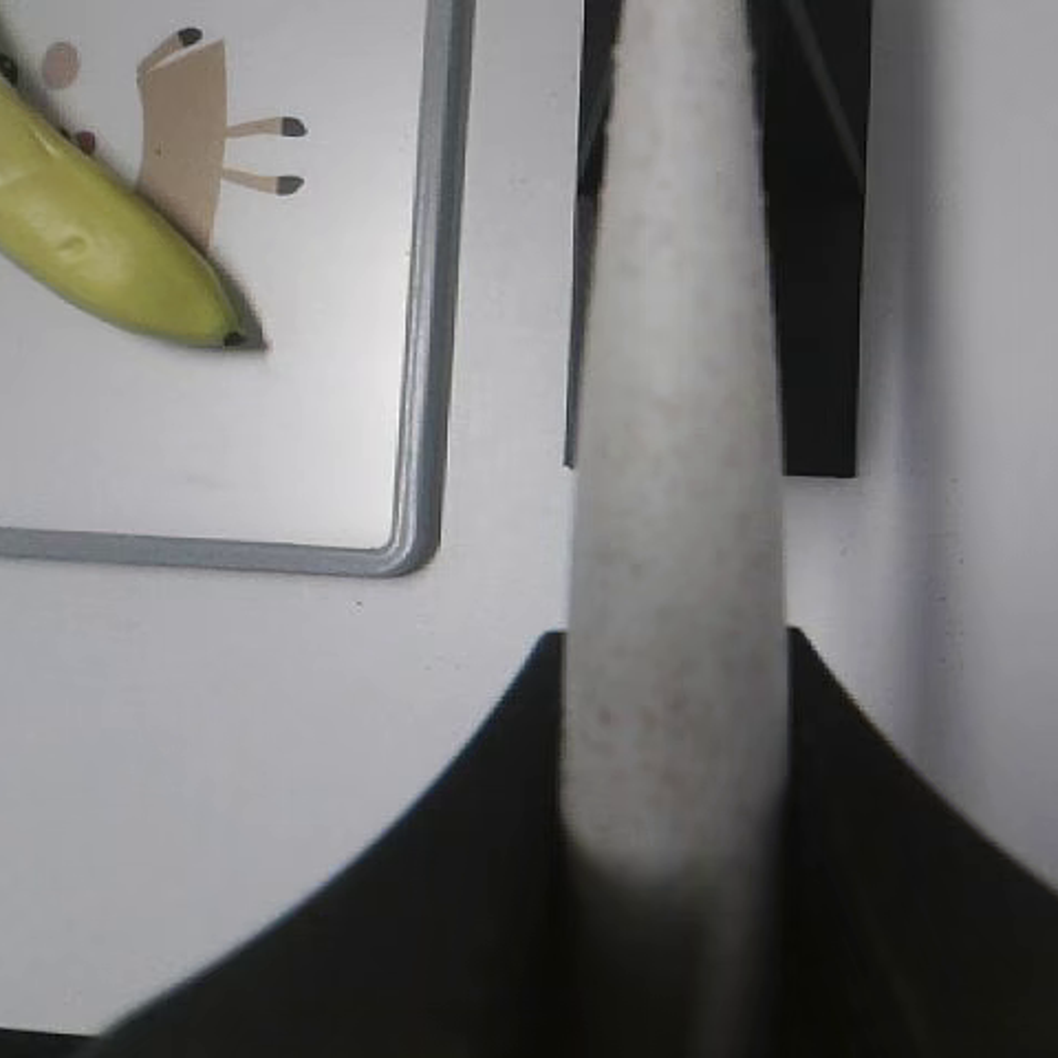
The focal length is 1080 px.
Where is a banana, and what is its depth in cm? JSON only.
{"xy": [51, 208], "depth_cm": 26.5}
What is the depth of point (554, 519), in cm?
29.4
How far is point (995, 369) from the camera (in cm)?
29.0
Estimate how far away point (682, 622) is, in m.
0.08
